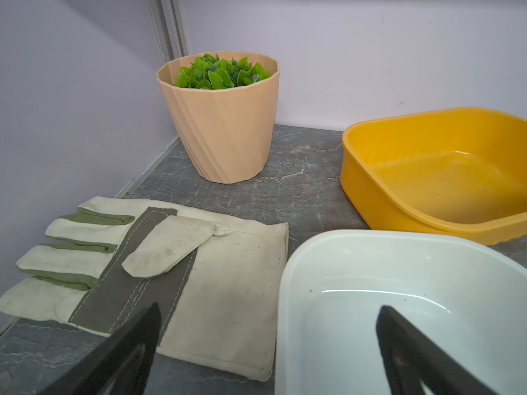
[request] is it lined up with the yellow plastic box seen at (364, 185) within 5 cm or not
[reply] no
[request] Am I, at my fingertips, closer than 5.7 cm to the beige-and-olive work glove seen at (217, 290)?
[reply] no
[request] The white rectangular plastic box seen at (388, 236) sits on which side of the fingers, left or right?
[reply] Right for the white rectangular plastic box seen at (388, 236).
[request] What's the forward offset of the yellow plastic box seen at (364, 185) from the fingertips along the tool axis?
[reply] Still 5.8 in.
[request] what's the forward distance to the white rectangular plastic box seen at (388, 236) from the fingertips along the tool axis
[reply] 2.9 in.
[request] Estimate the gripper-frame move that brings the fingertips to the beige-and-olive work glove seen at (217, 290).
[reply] Using the gripper's own axes, the move from the fingertips to the beige-and-olive work glove seen at (217, 290) is 1.5 in to the left, 2.8 in down and 3.0 in forward.
